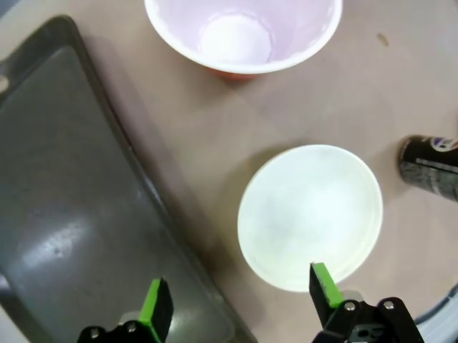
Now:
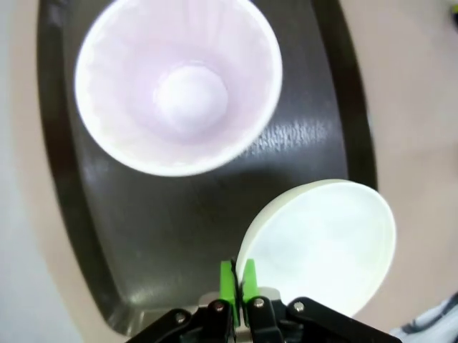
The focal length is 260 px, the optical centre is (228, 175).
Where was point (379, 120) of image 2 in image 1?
[211, 196]
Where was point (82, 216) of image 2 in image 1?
[29, 319]
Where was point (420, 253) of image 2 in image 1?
hidden
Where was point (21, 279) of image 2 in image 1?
out of view
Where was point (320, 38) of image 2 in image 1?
[111, 135]
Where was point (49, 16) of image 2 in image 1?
out of view
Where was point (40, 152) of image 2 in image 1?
out of view
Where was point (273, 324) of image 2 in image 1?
on the gripper
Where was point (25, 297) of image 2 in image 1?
out of view
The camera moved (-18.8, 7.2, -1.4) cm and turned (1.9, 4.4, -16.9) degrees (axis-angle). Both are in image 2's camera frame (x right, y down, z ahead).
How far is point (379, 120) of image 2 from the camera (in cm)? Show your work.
Match in image 1: (211, 196)
Lens distortion: too large to triangulate
Depth by eye ≈ 22.7 cm
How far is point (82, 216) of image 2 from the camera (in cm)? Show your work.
Match in image 1: (29, 319)
Lens distortion: too large to triangulate
Depth by eye ≈ 21.5 cm
